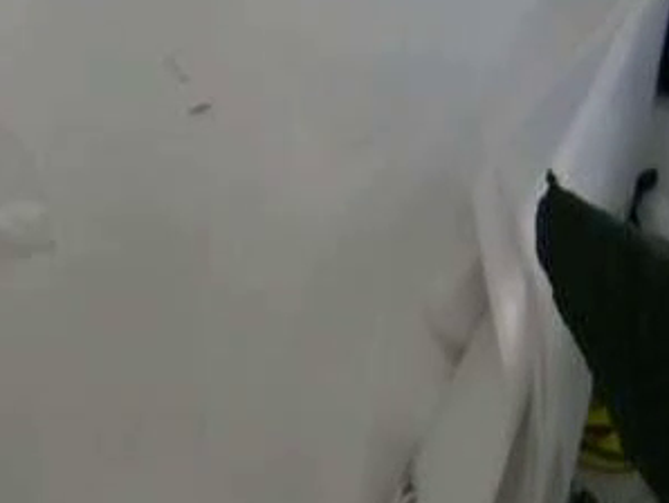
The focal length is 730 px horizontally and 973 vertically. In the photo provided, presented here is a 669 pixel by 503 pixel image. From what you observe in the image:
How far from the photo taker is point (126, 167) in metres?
0.394

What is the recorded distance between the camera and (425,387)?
479 mm

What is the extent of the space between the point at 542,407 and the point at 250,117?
0.184m

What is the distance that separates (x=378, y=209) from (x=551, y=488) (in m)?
0.148

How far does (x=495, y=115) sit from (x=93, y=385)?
0.265m

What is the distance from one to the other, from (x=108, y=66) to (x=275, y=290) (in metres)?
0.138

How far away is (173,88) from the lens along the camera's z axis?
0.392 m

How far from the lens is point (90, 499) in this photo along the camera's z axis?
1.411 ft

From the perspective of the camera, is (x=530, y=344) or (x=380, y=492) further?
(x=380, y=492)

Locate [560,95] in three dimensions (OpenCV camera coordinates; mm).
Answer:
(112, -60, 398)

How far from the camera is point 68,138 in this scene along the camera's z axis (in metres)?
0.381

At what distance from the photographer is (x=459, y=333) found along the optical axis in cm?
47.6

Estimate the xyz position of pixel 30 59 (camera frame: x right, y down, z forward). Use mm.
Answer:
(-162, -77, 366)

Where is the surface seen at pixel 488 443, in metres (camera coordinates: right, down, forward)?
(0.076, 0.073, 0.397)

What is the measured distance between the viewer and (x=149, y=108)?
391 millimetres

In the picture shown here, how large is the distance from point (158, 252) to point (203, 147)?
0.053m

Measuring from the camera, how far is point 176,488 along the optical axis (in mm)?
445

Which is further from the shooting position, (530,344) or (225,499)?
(225,499)

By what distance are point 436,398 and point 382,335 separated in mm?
50

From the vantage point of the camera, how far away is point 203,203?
41.1 centimetres
